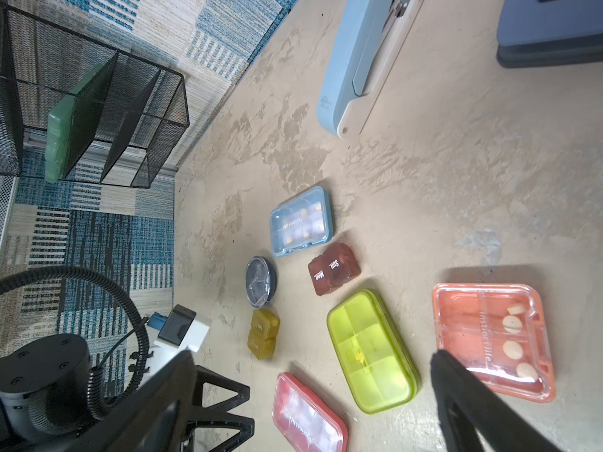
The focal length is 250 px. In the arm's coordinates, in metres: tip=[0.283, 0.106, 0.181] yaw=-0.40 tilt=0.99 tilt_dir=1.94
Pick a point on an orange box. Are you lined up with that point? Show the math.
Orange box: at (492, 341)
Spot straight below the gripper: (459, 319)
Offset right in the picture ≈ 0.020 m
Offset up in the picture ≈ -0.012 m
Picture right, in the arm's axes = (cos(yaw), sin(yaw)) = (cos(-0.40), sin(-0.40)) = (0.921, -0.389)
Picture up, in the arm's axes = (-sin(yaw), cos(yaw)) = (0.389, 0.921)
Move = offset right × picture right + offset up × picture up = 0.020 × (0.921, -0.389) + (-0.012) × (0.389, 0.921) = (0.014, -0.019) m
Goal = tip + move = (0.283, 0.106) + (0.014, -0.019) = (0.297, 0.087) m
Distance to move = √(0.014² + (-0.019)²) = 0.024 m
Lined up (within 0.02 m)? 0.024 ≥ 0.02, so no
